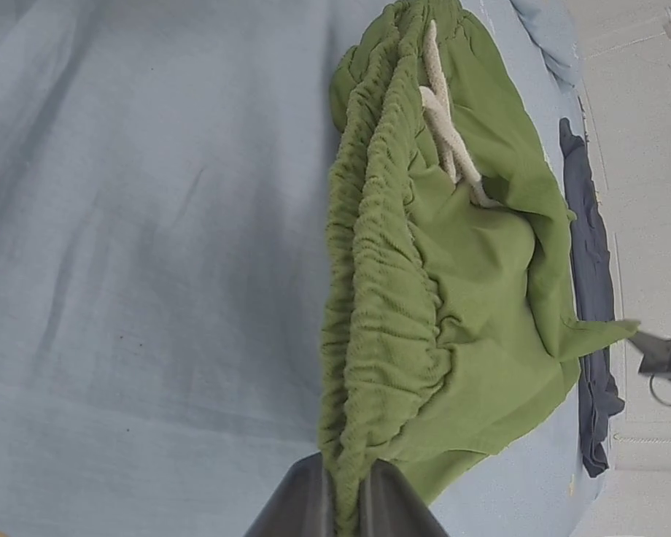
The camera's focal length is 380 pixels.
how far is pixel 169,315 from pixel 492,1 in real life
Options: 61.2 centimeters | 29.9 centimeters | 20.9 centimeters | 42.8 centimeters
61.2 centimeters
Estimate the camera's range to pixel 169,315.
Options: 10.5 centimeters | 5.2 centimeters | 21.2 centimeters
10.5 centimeters
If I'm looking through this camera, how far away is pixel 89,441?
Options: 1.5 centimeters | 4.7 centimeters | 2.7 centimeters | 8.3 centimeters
8.3 centimeters
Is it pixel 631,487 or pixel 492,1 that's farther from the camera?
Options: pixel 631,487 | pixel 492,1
pixel 631,487
